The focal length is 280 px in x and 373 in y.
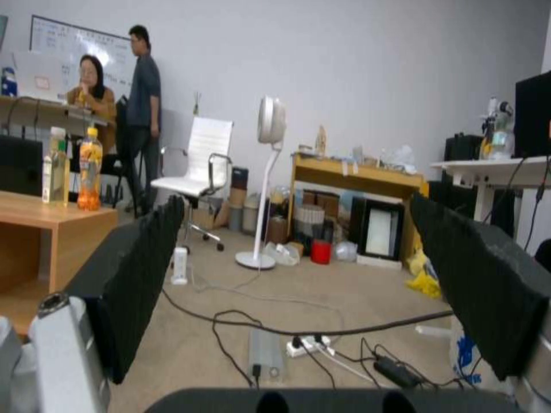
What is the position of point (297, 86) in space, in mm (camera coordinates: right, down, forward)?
(276, -1194, 3757)

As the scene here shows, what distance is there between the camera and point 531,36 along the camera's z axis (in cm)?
397.8

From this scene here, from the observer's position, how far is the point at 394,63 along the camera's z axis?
3.845m

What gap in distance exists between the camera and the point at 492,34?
3930mm

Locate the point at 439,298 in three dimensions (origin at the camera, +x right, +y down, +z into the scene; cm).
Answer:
(123.8, 53.7, 212.3)

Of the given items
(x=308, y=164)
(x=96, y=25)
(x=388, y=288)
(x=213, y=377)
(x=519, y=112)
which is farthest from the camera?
(x=96, y=25)

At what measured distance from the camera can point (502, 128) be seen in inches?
54.00

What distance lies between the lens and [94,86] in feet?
8.129

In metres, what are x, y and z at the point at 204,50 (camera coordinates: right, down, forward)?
(-0.959, -1.527, 3.659)

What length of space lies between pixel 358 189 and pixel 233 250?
1.538 m

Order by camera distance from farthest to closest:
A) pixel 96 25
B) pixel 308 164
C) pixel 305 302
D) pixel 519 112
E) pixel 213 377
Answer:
1. pixel 96 25
2. pixel 308 164
3. pixel 305 302
4. pixel 519 112
5. pixel 213 377

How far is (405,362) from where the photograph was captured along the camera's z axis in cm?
123.4

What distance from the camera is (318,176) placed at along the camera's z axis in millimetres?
3047

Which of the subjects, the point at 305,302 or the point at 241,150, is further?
the point at 241,150

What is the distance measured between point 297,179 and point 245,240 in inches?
30.34

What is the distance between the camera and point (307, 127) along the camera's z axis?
3783 mm

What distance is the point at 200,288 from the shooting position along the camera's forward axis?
5.307 ft

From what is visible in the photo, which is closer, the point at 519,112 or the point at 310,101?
the point at 519,112

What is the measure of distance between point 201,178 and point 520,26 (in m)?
4.677

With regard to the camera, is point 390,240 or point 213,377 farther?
point 390,240

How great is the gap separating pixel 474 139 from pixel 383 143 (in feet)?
3.811

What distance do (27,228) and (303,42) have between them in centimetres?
349.4

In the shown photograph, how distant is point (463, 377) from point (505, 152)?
817 mm
